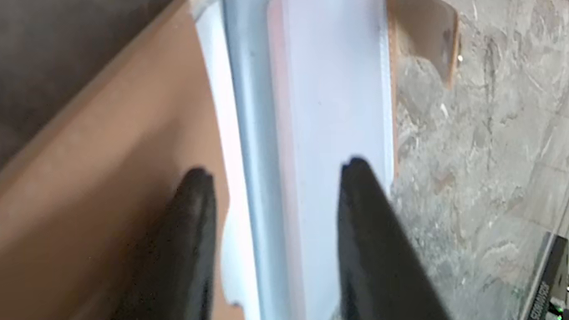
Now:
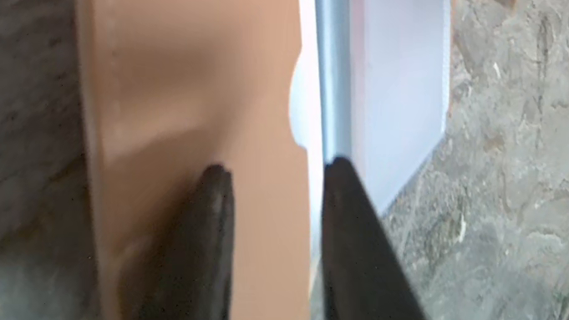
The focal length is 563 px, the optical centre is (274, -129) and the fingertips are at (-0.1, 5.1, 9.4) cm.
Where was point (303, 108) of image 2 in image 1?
[234, 259]
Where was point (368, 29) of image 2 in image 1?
[297, 139]
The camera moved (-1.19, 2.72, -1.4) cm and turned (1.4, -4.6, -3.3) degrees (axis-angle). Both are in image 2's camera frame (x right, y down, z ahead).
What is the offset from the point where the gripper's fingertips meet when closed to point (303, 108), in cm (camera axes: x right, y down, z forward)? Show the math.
In image 1: (234, 259)
Lens distortion: small
Corrected for the turn = (234, 259) rotated by (-1.4, 4.6, 3.3) degrees = (256, 276)
Disparity in y = 276 - 108 = 168 px
Pixels from centre = 276 - (-129) = 405 px
Depth = (focal length * move down - pixels from centre * move ahead) / disparity = (563 * 2.72 - 405 * (-1.4)) / 168 = (1531.36 - (-567)) / 168 = 2098.36 / 168 = 12.5 cm
Right of the camera ~ 0.6 cm
Down from the camera ~ 4.9 cm
From the fingertips = (right, down, depth) - fingertips = (0.6, 4.9, 12.5) - (-0.1, 5.1, 9.4) = (0.7, -0.2, 3.1) cm
Between the fingers? no
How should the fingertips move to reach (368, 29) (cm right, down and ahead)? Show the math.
In image 1: (297, 139)
Lens distortion: small
Corrected for the turn = (297, 139) rotated by (-1.4, 4.6, 3.3) degrees = (327, 160)
Disparity in y = 160 - 29 = 131 px
Pixels from centre = 160 - (-129) = 289 px
Depth = (focal length * move down - pixels from centre * move ahead) / disparity = (563 * 2.72 - 289 * (-1.4)) / 131 = (1531.36 - (-404.6)) / 131 = 1935.96 / 131 = 14.8 cm
Right of the camera ~ 2.5 cm
Down from the camera ~ 3.9 cm
From the fingertips = (right, down, depth) - fingertips = (2.5, 3.9, 14.8) - (-0.1, 5.1, 9.4) = (2.6, -1.2, 5.4) cm
Between the fingers? no
